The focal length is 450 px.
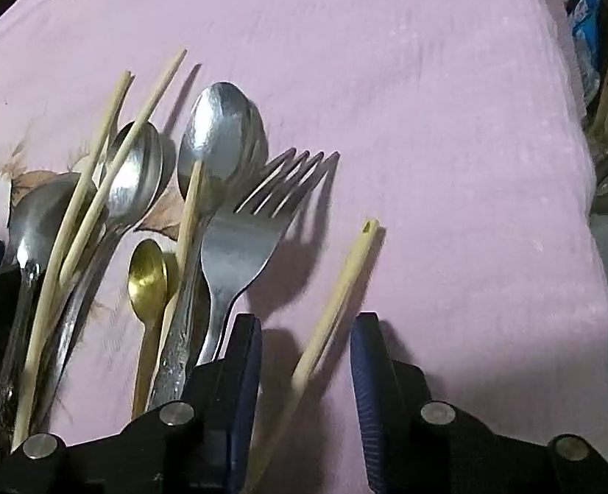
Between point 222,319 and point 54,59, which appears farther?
point 54,59

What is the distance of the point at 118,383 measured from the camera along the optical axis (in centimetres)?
13.6

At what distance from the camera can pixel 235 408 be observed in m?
0.084

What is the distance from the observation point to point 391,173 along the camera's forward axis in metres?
0.147

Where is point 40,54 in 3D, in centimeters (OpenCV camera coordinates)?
(-18.3, -13.0, 25.4)

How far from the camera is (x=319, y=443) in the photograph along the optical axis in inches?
4.50

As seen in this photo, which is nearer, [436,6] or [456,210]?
[456,210]

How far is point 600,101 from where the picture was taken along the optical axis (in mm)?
800

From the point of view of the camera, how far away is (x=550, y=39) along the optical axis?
0.157 m

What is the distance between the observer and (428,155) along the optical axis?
0.478 ft

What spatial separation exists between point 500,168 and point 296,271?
74mm

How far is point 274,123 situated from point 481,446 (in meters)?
0.137

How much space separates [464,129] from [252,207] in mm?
77

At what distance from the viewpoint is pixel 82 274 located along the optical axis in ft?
0.522

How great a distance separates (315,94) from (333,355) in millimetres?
101

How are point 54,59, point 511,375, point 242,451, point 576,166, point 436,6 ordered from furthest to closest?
1. point 54,59
2. point 436,6
3. point 576,166
4. point 511,375
5. point 242,451

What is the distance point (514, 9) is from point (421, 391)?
0.168 meters

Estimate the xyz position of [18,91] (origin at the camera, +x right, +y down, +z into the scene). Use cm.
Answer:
(-18.9, -9.9, 24.3)

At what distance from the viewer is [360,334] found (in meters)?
0.108

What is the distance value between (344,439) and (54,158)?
0.187 m

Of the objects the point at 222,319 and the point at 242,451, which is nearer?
the point at 242,451

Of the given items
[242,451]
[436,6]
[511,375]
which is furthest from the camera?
[436,6]

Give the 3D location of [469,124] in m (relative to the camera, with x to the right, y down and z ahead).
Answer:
(0.058, -0.042, 0.146)
